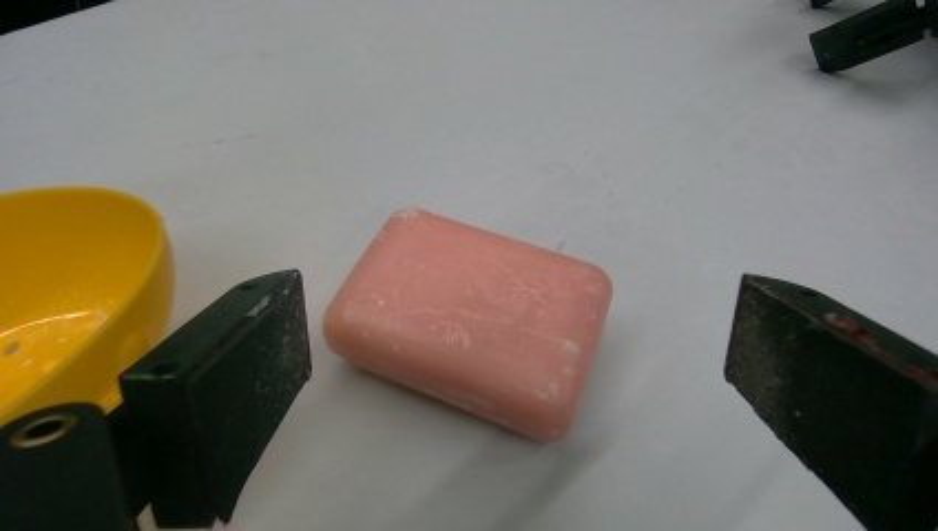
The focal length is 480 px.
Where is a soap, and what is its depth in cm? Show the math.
Position in the image: (467, 310)
Edges: (348, 275), (592, 361)
Size in pixels = √((592 − 348)² + (361 − 275)²) = 259 px
Physical size ≈ 7.5 cm
Depth = focal length × physical size ÷ size in pixels = 480 × 7.5 ÷ 259 = 13.9 cm
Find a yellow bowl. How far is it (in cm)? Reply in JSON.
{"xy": [87, 255], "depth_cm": 13.5}
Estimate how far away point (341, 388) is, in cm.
15.1
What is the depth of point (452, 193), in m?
0.201
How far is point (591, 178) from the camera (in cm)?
20.6
